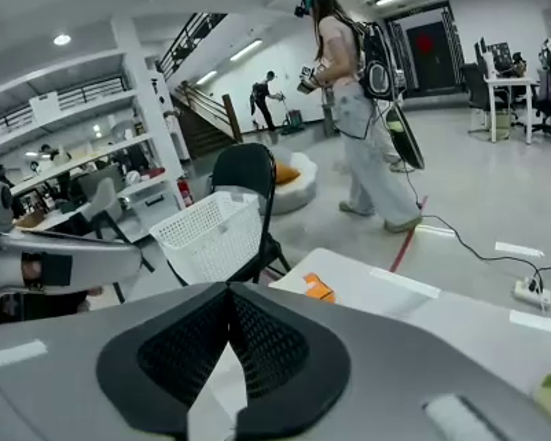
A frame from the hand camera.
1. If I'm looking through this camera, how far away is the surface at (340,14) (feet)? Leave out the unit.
2.8
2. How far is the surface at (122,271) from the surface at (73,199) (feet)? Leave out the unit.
6.3
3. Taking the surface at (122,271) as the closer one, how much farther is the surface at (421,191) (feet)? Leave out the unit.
4.9
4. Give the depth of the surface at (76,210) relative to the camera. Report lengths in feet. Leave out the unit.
4.0
